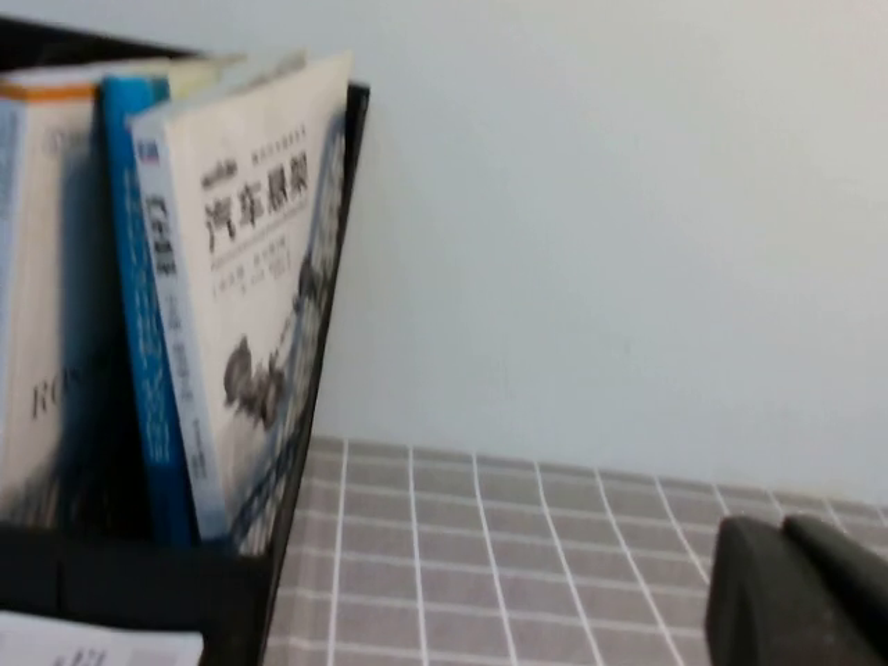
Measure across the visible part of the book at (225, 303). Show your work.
Actual size ≈ 21.5 cm
Edge pixels: (207, 540), (242, 82)
Apparent size = √((242 − 207)² + (540 − 82)²) = 459 px
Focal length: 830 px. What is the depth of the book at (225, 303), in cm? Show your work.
Distance = focal length × actual size ÷ apparent size = 830 × 21.5 ÷ 459 = 38.9 cm
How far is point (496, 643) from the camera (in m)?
0.455
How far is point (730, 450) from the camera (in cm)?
66.6
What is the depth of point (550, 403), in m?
0.638
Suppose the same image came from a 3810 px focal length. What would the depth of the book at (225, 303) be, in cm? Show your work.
Distance = focal length × actual size ÷ apparent size = 3810 × 21.5 ÷ 459 = 178.5 cm
